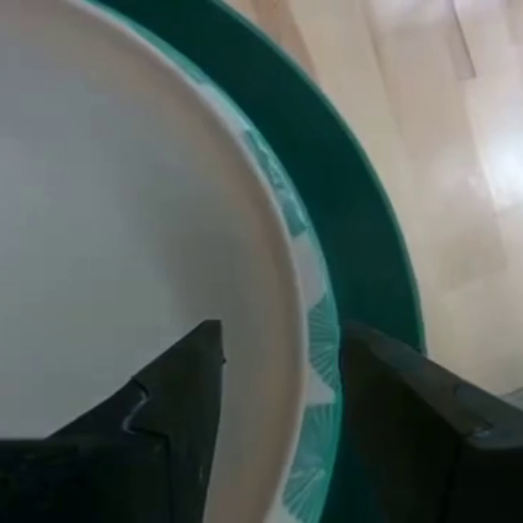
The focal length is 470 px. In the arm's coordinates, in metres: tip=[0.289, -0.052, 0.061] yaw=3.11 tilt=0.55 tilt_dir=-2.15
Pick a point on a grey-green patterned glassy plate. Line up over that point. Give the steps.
Grey-green patterned glassy plate: pixel (44, 204)
Spot straight below the gripper: (259, 330)
Gap right in the image ≈ -0.060 m
Gap up in the image ≈ 0.036 m
Image right, in the arm's axes = (cos(yaw), sin(yaw)) = (cos(3.11), sin(3.11)) = (-1.000, 0.032)
Image up, in the arm's axes = (-sin(yaw), cos(yaw)) = (-0.032, -1.000)
Move = gap right × image right + gap up × image up = -0.060 × (-1.000, 0.032) + 0.036 × (-0.032, -1.000) = (0.059, -0.038) m
Target = tip + move = (0.289, -0.052) + (0.059, -0.038) = (0.348, -0.090) m
Length of the move = √(0.059² + (-0.038)²) = 0.070 m
Already lined up (within 0.02 m)? 0.070 ≥ 0.02, so no
